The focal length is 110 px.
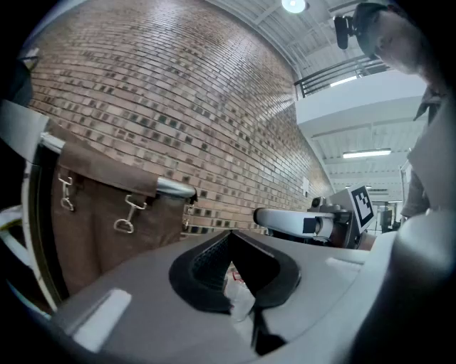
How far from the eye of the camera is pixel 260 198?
101.0cm

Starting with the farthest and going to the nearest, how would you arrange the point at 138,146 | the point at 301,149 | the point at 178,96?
the point at 301,149 → the point at 178,96 → the point at 138,146

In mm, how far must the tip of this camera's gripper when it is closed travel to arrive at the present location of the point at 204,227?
667

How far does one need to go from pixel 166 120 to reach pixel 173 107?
10.9 cm

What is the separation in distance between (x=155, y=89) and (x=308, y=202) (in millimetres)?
2709

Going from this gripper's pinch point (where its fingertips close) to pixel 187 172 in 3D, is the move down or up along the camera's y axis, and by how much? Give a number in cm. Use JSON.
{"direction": "up", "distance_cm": 9.6}

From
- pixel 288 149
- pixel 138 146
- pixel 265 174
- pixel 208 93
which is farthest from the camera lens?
pixel 288 149

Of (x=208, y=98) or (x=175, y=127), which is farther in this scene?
(x=208, y=98)

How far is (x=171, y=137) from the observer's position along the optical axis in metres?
0.586

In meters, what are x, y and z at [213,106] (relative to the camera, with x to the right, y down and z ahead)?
(-0.118, -0.576, 0.738)

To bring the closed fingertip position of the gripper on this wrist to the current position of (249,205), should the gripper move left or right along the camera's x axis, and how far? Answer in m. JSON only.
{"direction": "right", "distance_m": 0.172}

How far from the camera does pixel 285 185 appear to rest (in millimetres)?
1278

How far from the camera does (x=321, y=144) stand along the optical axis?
1947 millimetres

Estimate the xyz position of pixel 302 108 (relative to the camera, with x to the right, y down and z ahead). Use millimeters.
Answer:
(1370, -1346, 1562)

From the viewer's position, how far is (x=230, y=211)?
2.665 feet

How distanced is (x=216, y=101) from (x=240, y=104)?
10.26 inches

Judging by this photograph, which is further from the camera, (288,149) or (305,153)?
(305,153)

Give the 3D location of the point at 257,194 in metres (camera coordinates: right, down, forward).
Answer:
(0.264, 0.135, 0.977)

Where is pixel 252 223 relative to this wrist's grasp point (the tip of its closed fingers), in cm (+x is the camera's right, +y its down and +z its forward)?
(21.5, 36.0, 83.4)

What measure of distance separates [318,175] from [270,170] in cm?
216.9

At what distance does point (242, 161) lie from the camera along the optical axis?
88.6 cm

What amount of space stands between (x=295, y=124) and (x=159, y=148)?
2.048 meters

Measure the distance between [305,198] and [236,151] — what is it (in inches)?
66.65

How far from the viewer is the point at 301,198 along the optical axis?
5.231 ft

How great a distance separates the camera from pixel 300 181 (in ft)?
5.135

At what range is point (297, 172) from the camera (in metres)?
1.503

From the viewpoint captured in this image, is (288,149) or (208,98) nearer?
(208,98)
